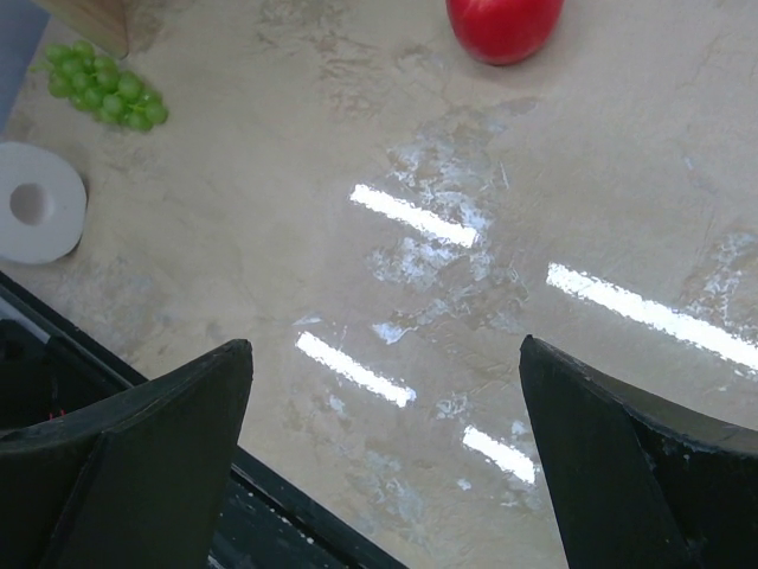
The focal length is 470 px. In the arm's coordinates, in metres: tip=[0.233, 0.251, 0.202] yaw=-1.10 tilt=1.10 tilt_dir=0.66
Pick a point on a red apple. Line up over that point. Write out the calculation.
Red apple: at (501, 32)
Spot straight below the gripper: (483, 366)
Error right in the picture ≈ 0.031 m
Error up in the picture ≈ 0.207 m
Picture right, in the arm's axes = (cos(yaw), sin(yaw)) = (cos(-1.10), sin(-1.10)) = (0.454, -0.891)
Picture up, in the arm's axes = (-sin(yaw), cos(yaw)) = (0.891, 0.454)
Move = error right · picture right + error up · picture up = 0.031 · (0.454, -0.891) + 0.207 · (0.891, 0.454) = (0.199, 0.066) m
Goal = tip + move = (0.233, 0.251) + (0.199, 0.066) = (0.432, 0.317) m
Distance to move = √(0.199² + 0.066²) = 0.210 m
Lined up before the move (within 0.02 m)? 0.210 ≥ 0.02, so no
